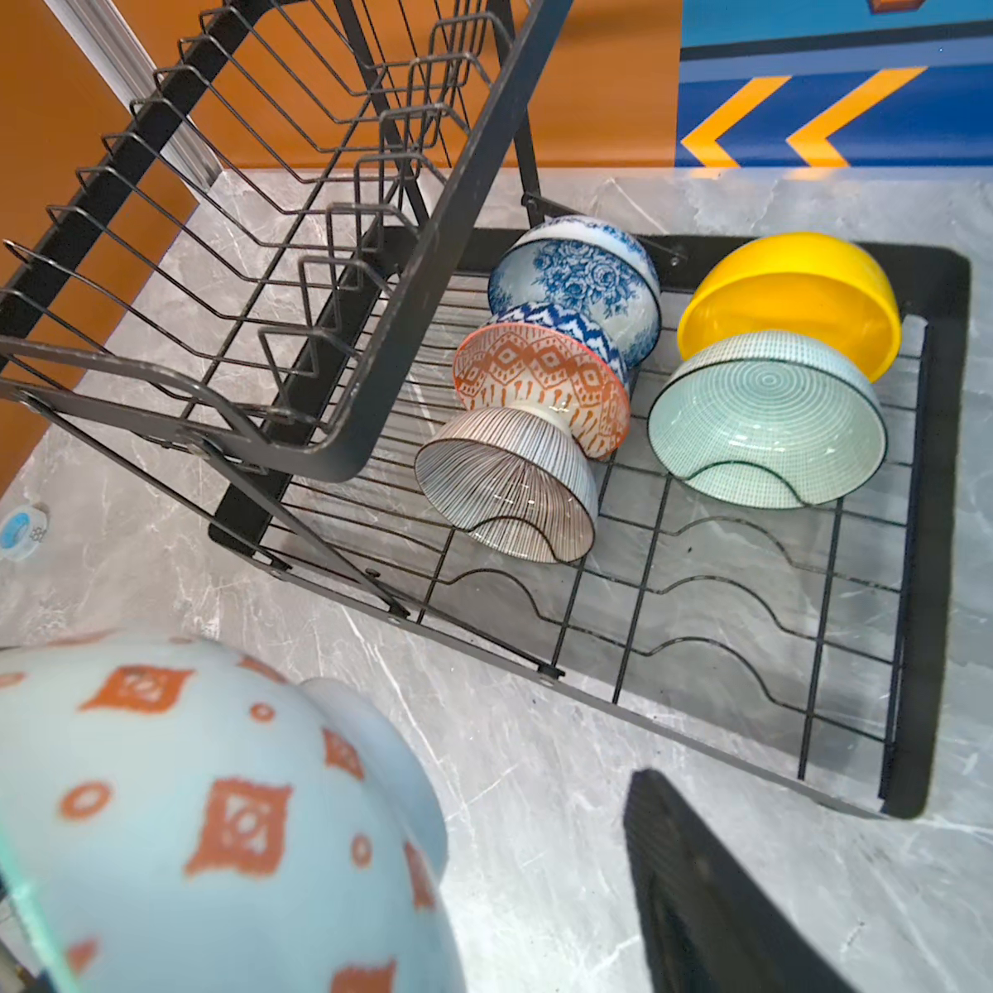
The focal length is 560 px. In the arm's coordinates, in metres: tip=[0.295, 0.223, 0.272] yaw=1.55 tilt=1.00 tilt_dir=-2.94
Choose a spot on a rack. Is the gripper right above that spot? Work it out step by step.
Rack: pixel (750, 632)
Where the gripper would land: (441, 798)
Error right in the image ≈ 0.100 m
Error up in the image ≈ 0.080 m
Image right, in the arm's axes = (cos(yaw), sin(yaw)) = (cos(1.55), sin(1.55)) = (0.021, 1.000)
Image up, in the arm's axes = (-sin(yaw), cos(yaw)) = (-1.000, 0.021)
Move = error right × image right + error up × image up = 0.100 × (0.021, 1.000) + 0.080 × (-1.000, 0.021) = (-0.078, 0.102) m
Target = tip + move = (0.295, 0.223) + (-0.078, 0.102) = (0.217, 0.325) m
Length of the move = √((-0.078)² + 0.102²) = 0.128 m
Lined up (within 0.02 m)? 0.128 ≥ 0.02, so no
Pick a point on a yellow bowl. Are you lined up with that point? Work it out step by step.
Yellow bowl: pixel (806, 284)
Where the gripper would land: (441, 798)
Error right in the image ≈ 0.150 m
Error up in the image ≈ 0.225 m
Image right, in the arm's axes = (cos(yaw), sin(yaw)) = (cos(1.55), sin(1.55)) = (0.021, 1.000)
Image up, in the arm's axes = (-sin(yaw), cos(yaw)) = (-1.000, 0.021)
Move = error right × image right + error up × image up = 0.150 × (0.021, 1.000) + 0.225 × (-1.000, 0.021) = (-0.222, 0.155) m
Target = tip + move = (0.295, 0.223) + (-0.222, 0.155) = (0.073, 0.378) m
Length of the move = √((-0.222)² + 0.155²) = 0.271 m
Lined up (within 0.02 m)? 0.271 ≥ 0.02, so no
